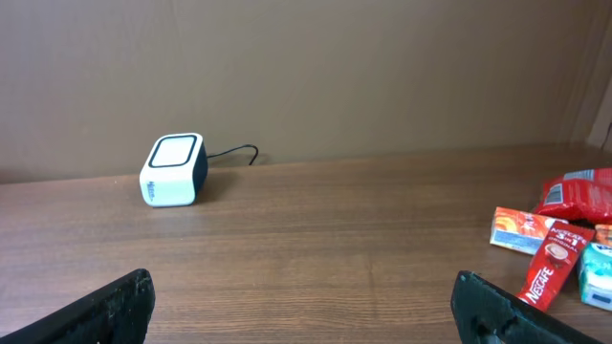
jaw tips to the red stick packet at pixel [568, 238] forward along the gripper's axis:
19.5 centimetres
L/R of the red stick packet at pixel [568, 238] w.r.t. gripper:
right
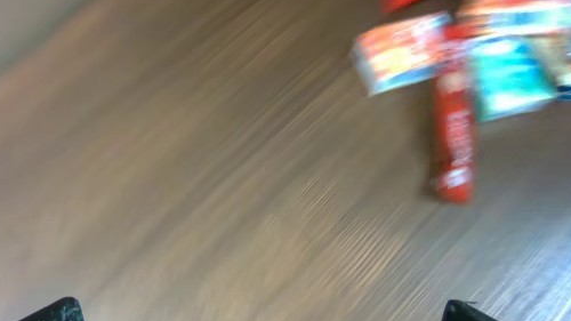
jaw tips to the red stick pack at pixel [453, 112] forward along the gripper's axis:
24.1 centimetres
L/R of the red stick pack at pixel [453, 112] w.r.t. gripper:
right
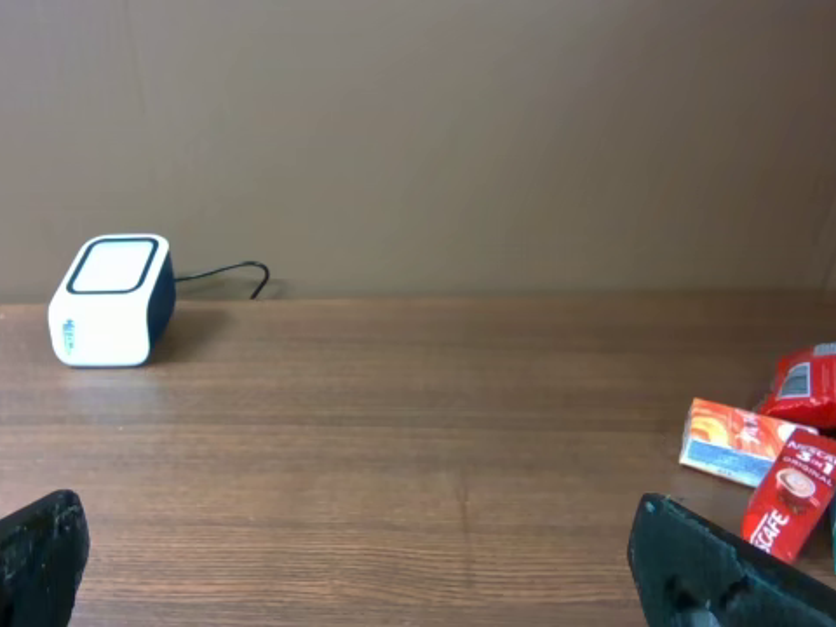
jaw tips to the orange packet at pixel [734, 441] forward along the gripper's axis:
22.3 centimetres
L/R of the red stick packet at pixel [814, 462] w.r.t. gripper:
right
